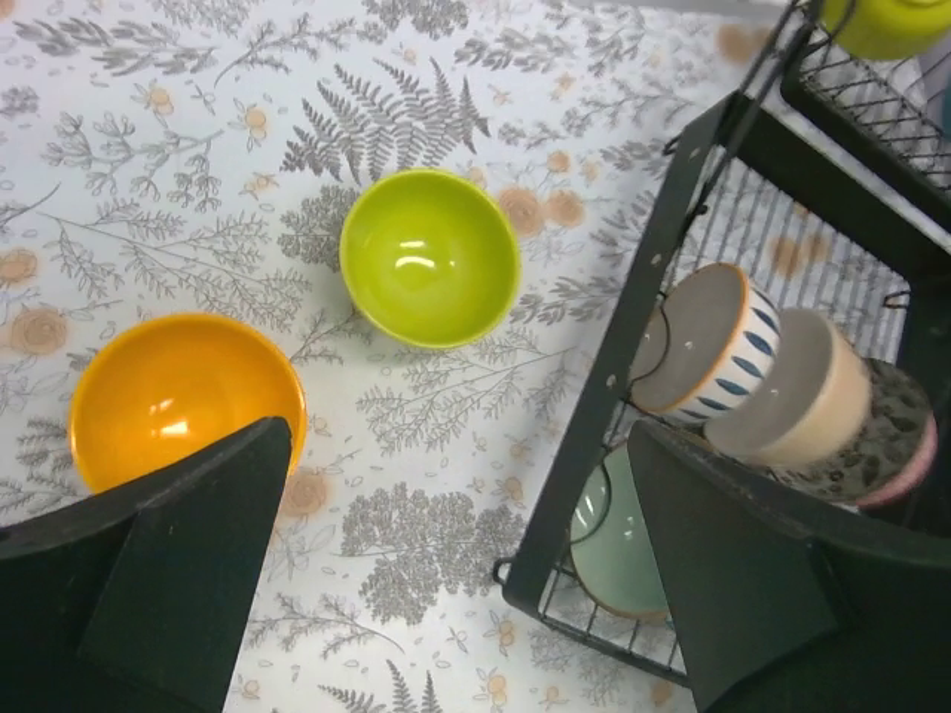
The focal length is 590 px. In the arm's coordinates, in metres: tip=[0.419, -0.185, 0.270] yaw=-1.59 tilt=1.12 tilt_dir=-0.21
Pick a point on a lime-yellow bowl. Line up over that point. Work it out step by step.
Lime-yellow bowl: at (431, 266)
Spot straight below the gripper: (327, 463)
Offset right in the image ≈ 0.058 m
Offset up in the image ≈ 0.128 m
Image right, in the arm's axes = (cos(yaw), sin(yaw)) = (cos(-1.59), sin(-1.59)) = (-0.019, -1.000)
Image up, in the arm's axes = (-sin(yaw), cos(yaw)) = (1.000, -0.019)
Move = offset right · image right + offset up · image up = 0.058 · (-0.019, -1.000) + 0.128 · (1.000, -0.019) = (0.127, -0.060) m
Target = tip + move = (0.419, -0.185) + (0.127, -0.060) = (0.546, -0.245) m
Length of the move = √(0.127² + (-0.060)²) = 0.140 m
Already lined up (within 0.02 m)? 0.140 ≥ 0.02, so no
